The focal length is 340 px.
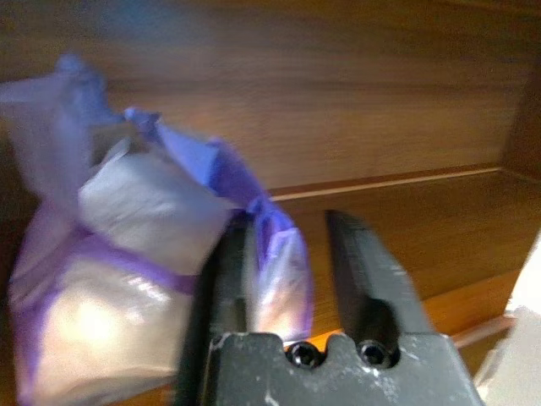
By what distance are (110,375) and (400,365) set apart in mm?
80

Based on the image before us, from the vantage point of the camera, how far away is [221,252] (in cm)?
8.8

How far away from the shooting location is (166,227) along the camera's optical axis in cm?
9.9

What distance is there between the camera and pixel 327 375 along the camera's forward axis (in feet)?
0.183

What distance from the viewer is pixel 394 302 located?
0.229ft

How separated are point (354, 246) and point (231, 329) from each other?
37mm

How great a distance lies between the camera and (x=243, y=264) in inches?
3.19

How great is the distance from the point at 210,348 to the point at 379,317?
1.43 inches

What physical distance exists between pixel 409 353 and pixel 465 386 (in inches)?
0.41

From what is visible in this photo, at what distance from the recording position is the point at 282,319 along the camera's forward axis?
109 millimetres

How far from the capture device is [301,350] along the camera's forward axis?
0.203 ft

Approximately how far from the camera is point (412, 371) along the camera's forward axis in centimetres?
5.6

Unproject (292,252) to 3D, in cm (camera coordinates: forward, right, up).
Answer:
(10.0, 0.7, -1.4)

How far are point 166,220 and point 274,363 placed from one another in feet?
0.188

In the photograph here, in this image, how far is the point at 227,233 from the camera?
0.304 ft

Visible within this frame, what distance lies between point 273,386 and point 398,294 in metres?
0.033

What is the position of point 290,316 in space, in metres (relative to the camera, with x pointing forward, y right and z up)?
(0.110, 0.006, -0.037)

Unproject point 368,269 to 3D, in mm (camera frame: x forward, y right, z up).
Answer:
(78, 23, -15)
